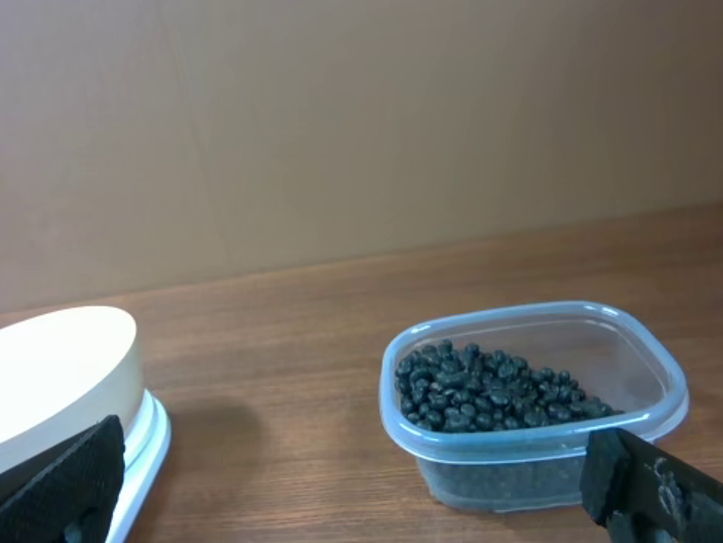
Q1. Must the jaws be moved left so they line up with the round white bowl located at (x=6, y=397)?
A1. Yes

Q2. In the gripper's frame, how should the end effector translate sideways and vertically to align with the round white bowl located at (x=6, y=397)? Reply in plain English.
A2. In the gripper's frame, pointing the fingers straight at the round white bowl located at (x=6, y=397) calls for a shift of 0.275m left and 0.173m down.

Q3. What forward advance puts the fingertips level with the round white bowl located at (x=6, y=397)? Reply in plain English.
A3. Along the gripper's pointing direction, the round white bowl located at (x=6, y=397) lies ahead of the fingertips by 0.225m.

